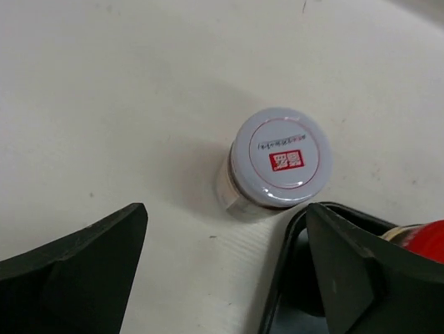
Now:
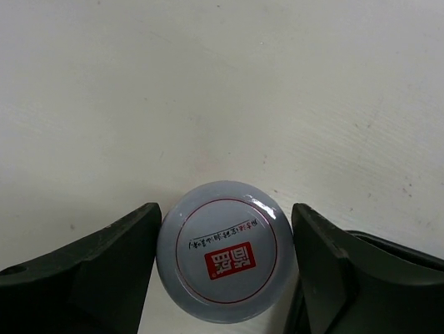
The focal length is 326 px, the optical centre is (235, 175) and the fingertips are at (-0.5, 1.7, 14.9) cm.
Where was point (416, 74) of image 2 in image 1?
[383, 81]
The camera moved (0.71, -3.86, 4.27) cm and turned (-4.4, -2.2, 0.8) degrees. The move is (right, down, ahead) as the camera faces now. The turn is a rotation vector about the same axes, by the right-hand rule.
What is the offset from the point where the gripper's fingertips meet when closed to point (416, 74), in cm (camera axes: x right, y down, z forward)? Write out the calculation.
Same point in image 1: (383, 81)
Lens distortion: small
Corrected for the turn = (383, 81) rotated by (4.4, 2.2, -0.8) degrees = (401, 49)
Parallax in y = 49 - 74 = -25 px
Pixels from centre = 49 - 175 = -126 px
Depth = (focal length * move down - pixels from centre * move ahead) / parallax = (326 * (-3.86) - (-126) * 4.27) / (-25) = (-1258.36 - (-538.02)) / (-25) = -720.34 / (-25) = 28.8 cm
Right of the camera ~ 16.2 cm
Down from the camera ~ -9.0 cm
Offset = (right, down, depth) - fingertips = (16.2, -9.0, 28.8) - (-0.5, 1.7, 14.9) = (16.7, -10.7, 13.9) cm
Between the fingers? no
